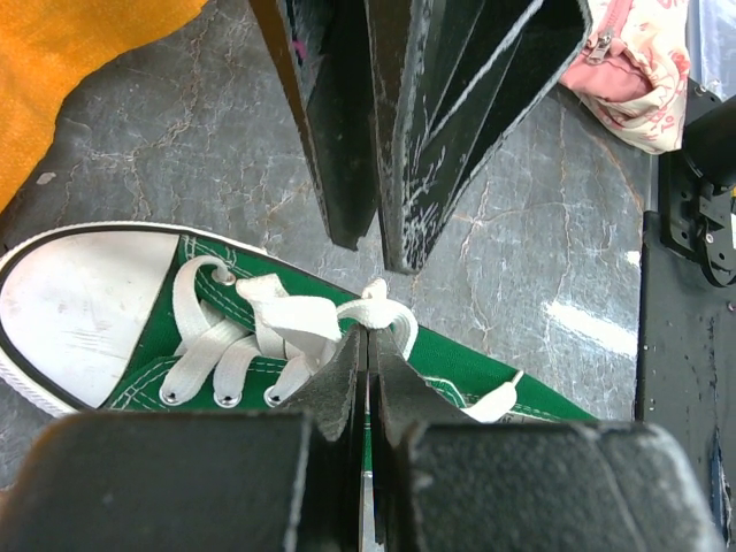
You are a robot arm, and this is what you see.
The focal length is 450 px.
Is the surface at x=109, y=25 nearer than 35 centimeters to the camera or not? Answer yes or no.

yes

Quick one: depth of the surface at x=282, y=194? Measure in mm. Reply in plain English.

The surface at x=282, y=194 appears at a camera distance of 245 millimeters.

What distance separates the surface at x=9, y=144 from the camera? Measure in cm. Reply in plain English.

From where the picture was taken, the surface at x=9, y=144 is about 16.9 centimeters away.

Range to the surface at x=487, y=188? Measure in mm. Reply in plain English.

The surface at x=487, y=188 lies at roughly 301 millimeters from the camera.

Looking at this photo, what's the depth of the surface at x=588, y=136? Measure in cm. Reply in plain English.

The z-distance from the camera to the surface at x=588, y=136 is 35.9 centimeters.

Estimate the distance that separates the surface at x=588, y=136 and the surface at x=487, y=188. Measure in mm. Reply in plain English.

Going straight from the surface at x=588, y=136 to the surface at x=487, y=188 covers 124 millimeters.

